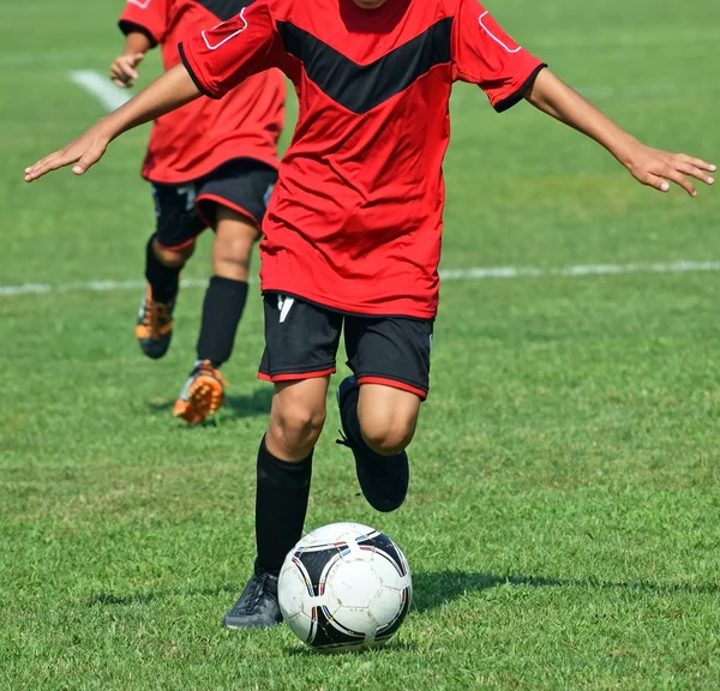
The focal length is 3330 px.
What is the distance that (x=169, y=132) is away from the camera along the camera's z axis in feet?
55.2

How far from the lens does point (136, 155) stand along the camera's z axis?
125 ft

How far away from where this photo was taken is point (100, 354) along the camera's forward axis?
64.4ft

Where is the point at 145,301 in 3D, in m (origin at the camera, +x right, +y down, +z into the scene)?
(-1.16, -0.24, 17.95)

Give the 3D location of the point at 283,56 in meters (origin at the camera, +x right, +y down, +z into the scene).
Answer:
(-0.24, -0.91, 10.52)

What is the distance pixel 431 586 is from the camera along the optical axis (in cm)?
1066

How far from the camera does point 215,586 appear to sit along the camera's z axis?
1094cm

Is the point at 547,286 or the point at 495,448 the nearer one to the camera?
the point at 495,448

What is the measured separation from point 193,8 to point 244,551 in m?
5.74

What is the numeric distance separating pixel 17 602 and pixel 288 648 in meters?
1.38

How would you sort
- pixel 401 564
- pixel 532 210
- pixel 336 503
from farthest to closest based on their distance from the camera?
pixel 532 210 > pixel 336 503 > pixel 401 564

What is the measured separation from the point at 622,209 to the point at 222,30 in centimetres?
1885

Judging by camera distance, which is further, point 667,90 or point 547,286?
point 667,90

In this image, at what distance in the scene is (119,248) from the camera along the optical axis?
27109 millimetres

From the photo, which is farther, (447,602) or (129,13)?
(129,13)

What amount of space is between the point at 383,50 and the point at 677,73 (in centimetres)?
4021

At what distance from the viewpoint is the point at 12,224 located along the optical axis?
29.4 meters

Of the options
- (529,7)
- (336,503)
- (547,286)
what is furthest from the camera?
(529,7)

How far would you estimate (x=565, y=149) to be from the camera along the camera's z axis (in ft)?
122

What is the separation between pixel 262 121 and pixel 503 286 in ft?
20.5

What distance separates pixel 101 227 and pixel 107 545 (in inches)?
678

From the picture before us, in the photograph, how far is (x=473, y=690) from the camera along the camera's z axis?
8594 mm

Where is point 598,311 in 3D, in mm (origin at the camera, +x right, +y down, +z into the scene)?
(1478, -212, 20656)
